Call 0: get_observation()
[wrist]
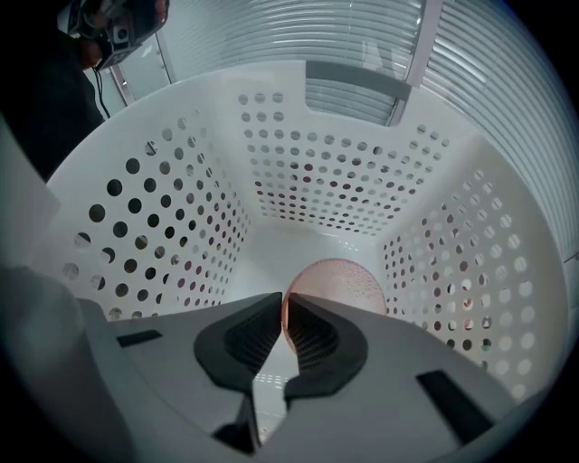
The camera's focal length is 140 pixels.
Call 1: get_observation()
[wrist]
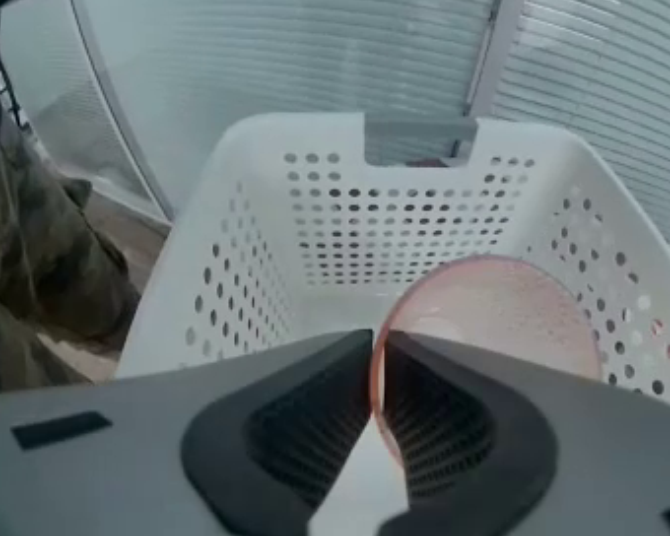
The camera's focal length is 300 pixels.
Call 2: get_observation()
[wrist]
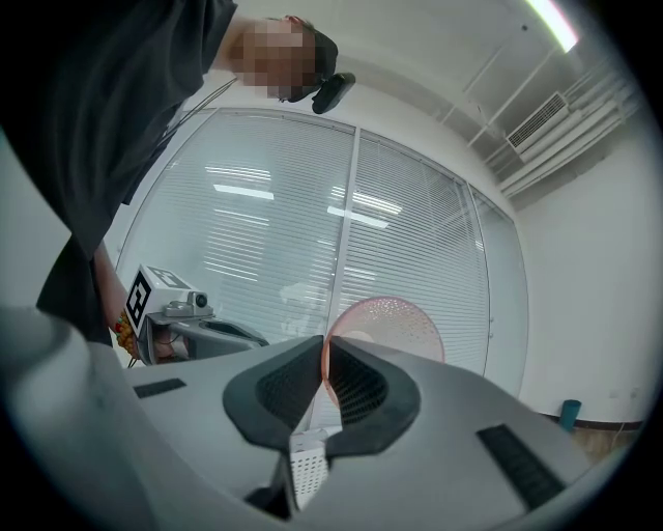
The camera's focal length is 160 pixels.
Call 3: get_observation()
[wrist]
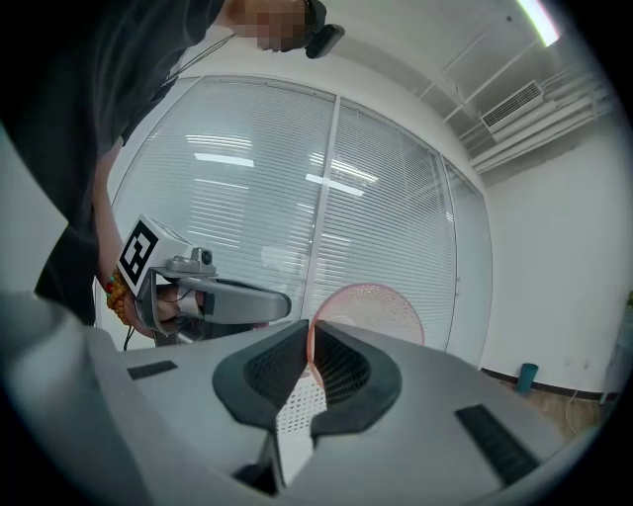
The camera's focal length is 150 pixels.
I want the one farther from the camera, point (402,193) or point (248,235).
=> point (402,193)
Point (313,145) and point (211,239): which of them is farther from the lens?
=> point (313,145)
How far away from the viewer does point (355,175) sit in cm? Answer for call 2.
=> 80.1
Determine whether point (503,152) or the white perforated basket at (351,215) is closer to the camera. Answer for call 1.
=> point (503,152)
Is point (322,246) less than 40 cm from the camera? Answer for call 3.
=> No.
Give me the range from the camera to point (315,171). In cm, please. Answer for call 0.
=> 14.2
